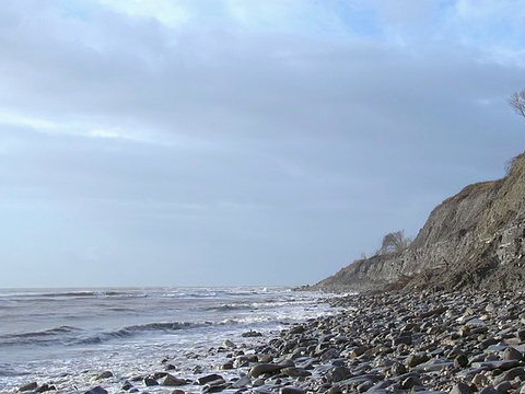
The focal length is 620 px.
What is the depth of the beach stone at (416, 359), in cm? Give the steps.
Edge pixels: (404, 364), (427, 354)
True size ≈ 33.2 cm
Size in the image = sqrt((427 - 404)^2 + (364 - 354)^2) = 25 px
Depth = focal length * true size / size in the image = 620 * 33.2 / 25 = 823.4 cm
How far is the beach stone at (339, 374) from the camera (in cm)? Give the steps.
Edge pixels: (326, 378), (349, 369)
True size ≈ 33.2 cm
Size in the image = sqrt((349 - 326)^2 + (378 - 369)^2) = 25 px
Depth = focal length * true size / size in the image = 620 * 33.2 / 25 = 823.4 cm
